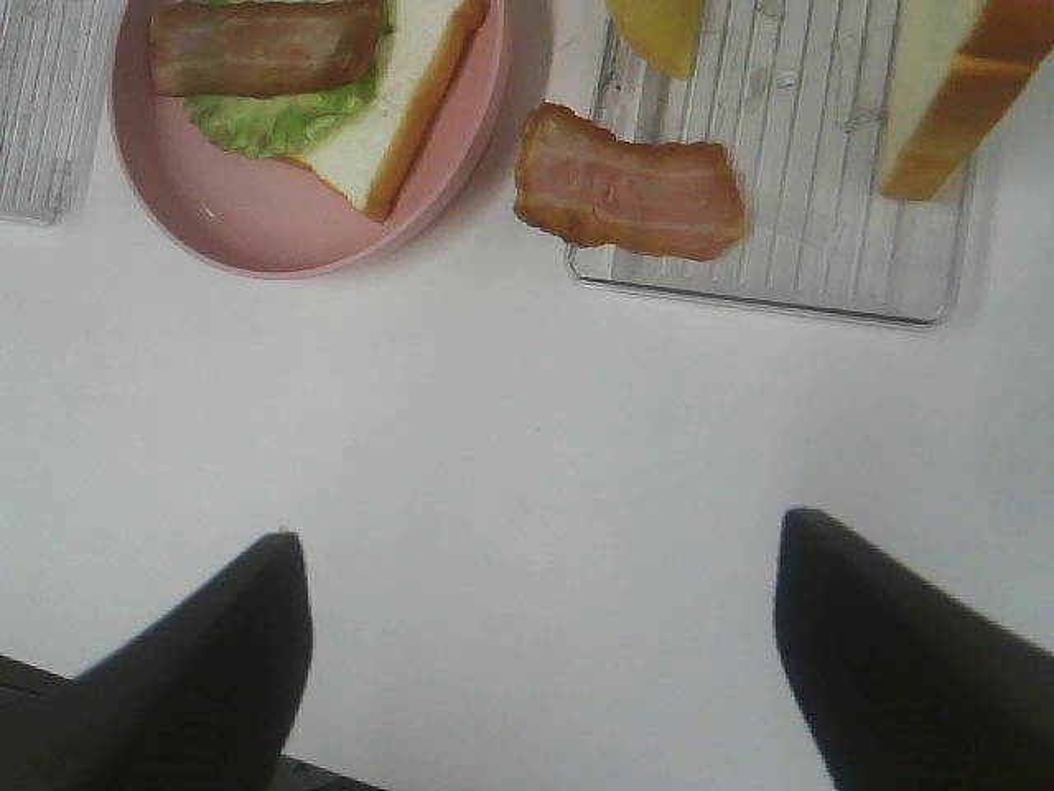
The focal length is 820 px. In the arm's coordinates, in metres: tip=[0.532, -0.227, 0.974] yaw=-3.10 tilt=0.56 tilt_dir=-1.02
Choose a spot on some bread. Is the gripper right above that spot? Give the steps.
Bread: at (967, 56)
Spot straight below the gripper: (675, 504)
Error right in the picture ≈ 0.087 m
Error up in the picture ≈ 0.120 m
Picture right, in the arm's axes = (cos(yaw), sin(yaw)) = (cos(-3.10), sin(-3.10)) = (-0.999, -0.042)
Picture up, in the arm's axes = (-sin(yaw), cos(yaw)) = (0.042, -0.999)
Move = error right × picture right + error up × picture up = 0.087 × (-0.999, -0.042) + 0.120 × (0.042, -0.999) = (-0.082, -0.124) m
New position = tip + move = (0.532, -0.227) + (-0.082, -0.124) = (0.450, -0.351) m
Distance to move = √((-0.082)² + (-0.124)²) = 0.149 m
Lined up (within 0.02 m)? 0.149 ≥ 0.02, so no
